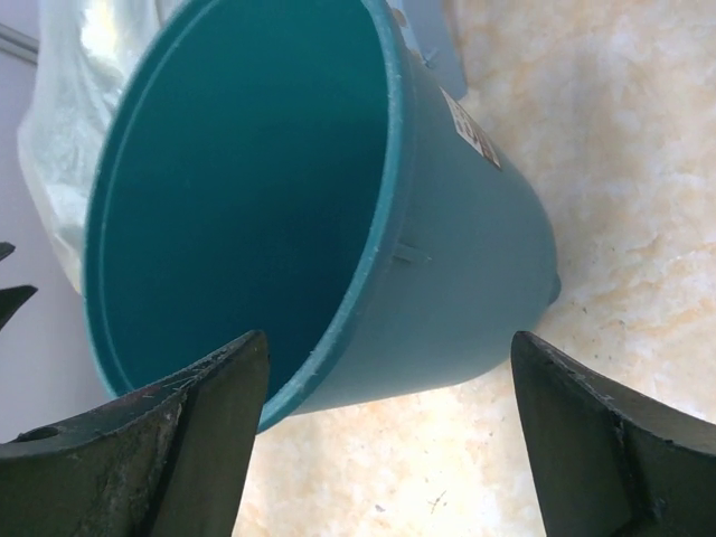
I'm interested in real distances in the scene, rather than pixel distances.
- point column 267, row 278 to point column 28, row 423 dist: 636 mm
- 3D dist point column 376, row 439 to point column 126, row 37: 454 mm
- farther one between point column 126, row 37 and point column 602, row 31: Point column 126, row 37
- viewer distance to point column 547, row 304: 376 mm
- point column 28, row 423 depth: 790 mm
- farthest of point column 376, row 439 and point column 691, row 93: Point column 376, row 439
